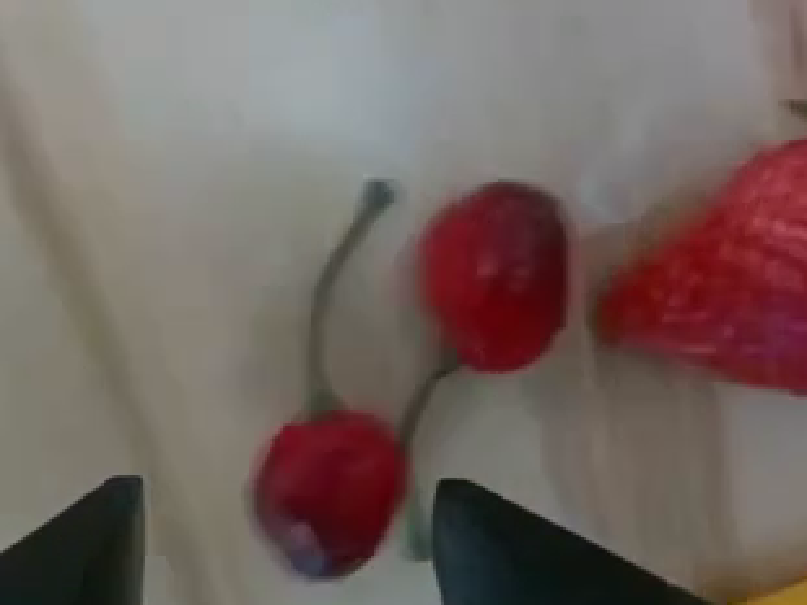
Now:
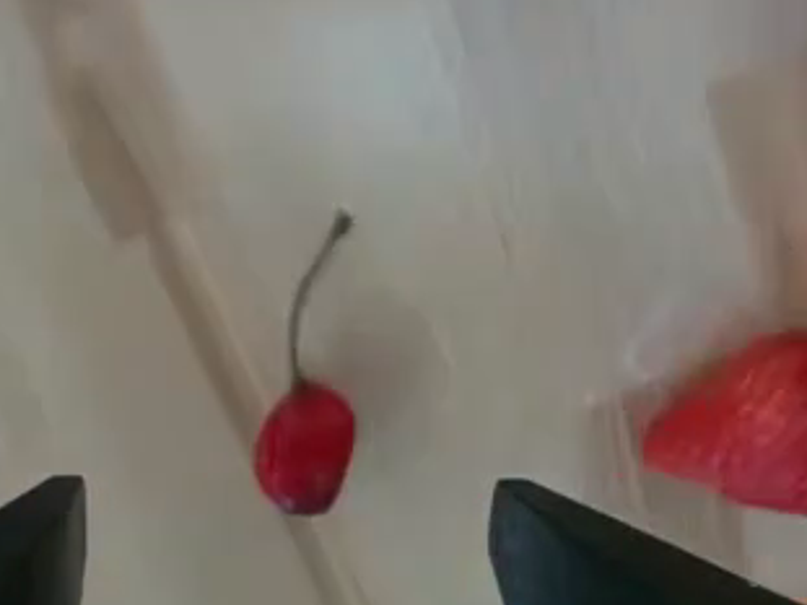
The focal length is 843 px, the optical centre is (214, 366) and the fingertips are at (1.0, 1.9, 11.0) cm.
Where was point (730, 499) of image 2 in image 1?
[718, 377]
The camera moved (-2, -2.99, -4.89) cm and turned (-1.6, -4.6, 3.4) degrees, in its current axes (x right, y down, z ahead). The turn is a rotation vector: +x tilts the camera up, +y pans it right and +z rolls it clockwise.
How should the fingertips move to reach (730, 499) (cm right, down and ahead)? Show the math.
In image 1: (718, 377)
Lens distortion: small
Corrected for the turn = (718, 377) rotated by (1.6, 4.6, -3.4) degrees = (814, 320)
Disparity in y = 320 − 499 = -179 px
Pixels from centre = 320 − 366 = -46 px
Depth = (focal length × move down − pixels from centre × move ahead) / disparity = (843 × (-2.99) − (-46) × (-4.89)) / (-179) = (-2520.57 − 224.94) / (-179) = -2745.51 / (-179) = 15.3 cm
Right of the camera ≈ 9.5 cm
Down from the camera ≈ 2.5 cm
From the fingertips = (right, down, depth) − fingertips = (9.5, 2.5, 15.3) − (1.0, 1.9, 11.0) = (8.5, 0.6, 4.3) cm
Is that point where the fingertips would close? no
